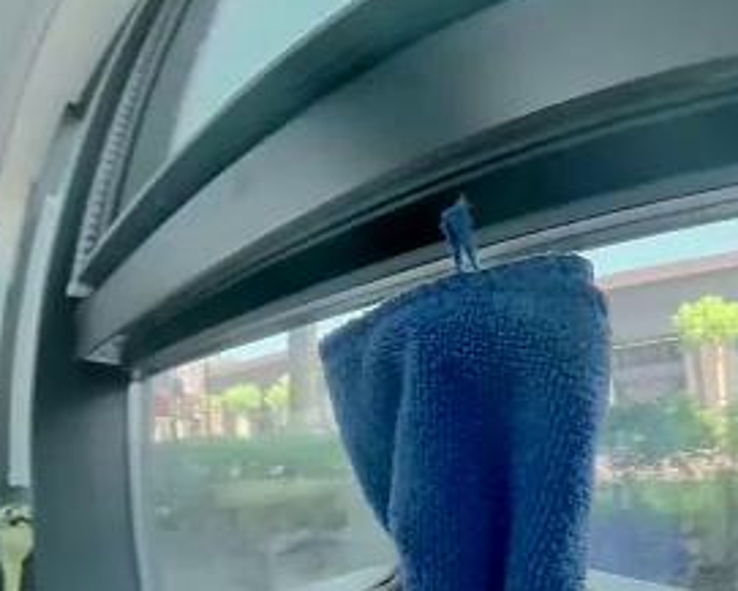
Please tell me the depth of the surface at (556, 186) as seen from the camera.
0.161 metres.
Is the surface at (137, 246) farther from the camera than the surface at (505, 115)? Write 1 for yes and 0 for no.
1
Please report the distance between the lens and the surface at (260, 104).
0.229 metres.
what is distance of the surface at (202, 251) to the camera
0.261 metres.
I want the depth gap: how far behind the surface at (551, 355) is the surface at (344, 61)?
0.141 metres.
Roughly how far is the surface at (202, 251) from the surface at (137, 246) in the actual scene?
0.143 metres.
